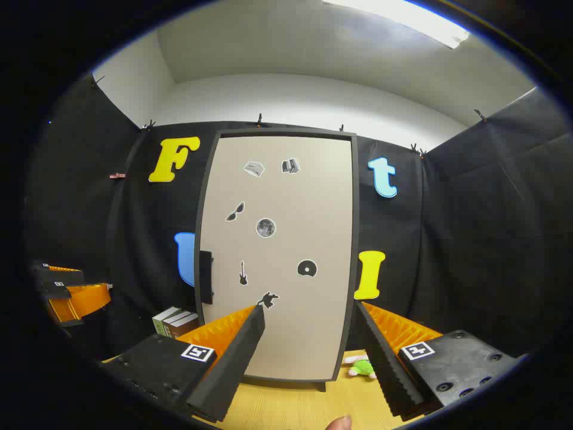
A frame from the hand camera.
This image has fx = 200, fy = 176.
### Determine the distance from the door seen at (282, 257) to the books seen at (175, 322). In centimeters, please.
~48.4 cm

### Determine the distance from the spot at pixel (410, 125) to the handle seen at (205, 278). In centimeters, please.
~248.6 cm

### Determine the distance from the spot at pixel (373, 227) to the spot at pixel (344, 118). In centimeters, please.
~109.6 cm

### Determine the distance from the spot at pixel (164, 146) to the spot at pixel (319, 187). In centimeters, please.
~101.7 cm

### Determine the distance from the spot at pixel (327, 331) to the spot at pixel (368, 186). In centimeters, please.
~109.5 cm

